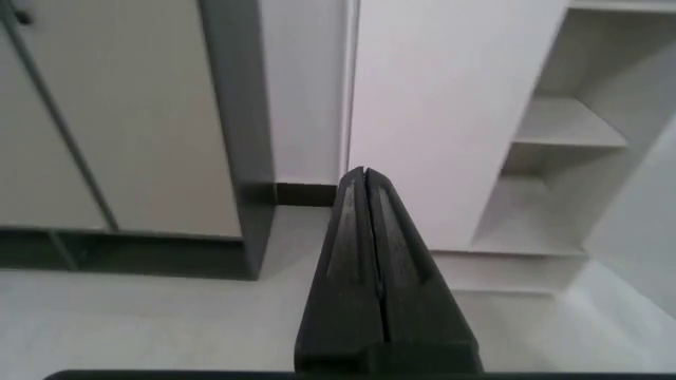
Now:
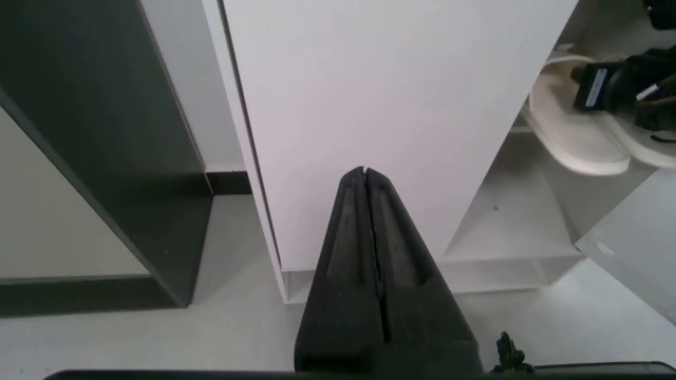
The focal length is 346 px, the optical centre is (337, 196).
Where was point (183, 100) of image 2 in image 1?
[272, 122]
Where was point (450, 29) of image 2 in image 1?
[479, 58]
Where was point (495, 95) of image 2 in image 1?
[508, 103]
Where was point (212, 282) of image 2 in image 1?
[276, 267]
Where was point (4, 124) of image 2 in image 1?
[206, 104]
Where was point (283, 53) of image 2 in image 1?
[382, 68]
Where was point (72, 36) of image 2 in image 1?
[238, 62]
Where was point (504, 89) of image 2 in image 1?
[513, 98]
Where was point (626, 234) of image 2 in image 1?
[618, 229]
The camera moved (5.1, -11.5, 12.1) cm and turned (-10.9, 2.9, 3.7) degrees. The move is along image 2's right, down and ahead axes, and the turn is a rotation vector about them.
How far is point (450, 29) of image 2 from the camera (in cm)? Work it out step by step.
Match in image 1: (479, 58)
Lens distortion: small
With the camera's turn undone = (479, 58) rotated by (10.9, -2.9, -3.7) degrees = (460, -31)
Parallax in y = -31 - 29 = -60 px
Pixels from centre = -31 - 196 = -227 px
Depth = (focal length * move down - pixels from centre * move ahead) / parallax = (346 * (-11.5) - (-227) * 12.1) / (-60) = (-3979 - (-2746.7)) / (-60) = -1232.3 / (-60) = 20.5 cm
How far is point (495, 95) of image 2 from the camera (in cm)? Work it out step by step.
Match in image 1: (508, 103)
Lens distortion: small
With the camera's turn undone = (508, 103) rotated by (10.9, -2.9, -3.7) degrees = (490, 20)
Parallax in y = 20 - 95 = -75 px
Pixels from centre = 20 - 196 = -176 px
Depth = (focal length * move down - pixels from centre * move ahead) / parallax = (346 * (-11.5) - (-176) * 12.1) / (-75) = (-3979 - (-2129.6)) / (-75) = -1849.4 / (-75) = 24.7 cm
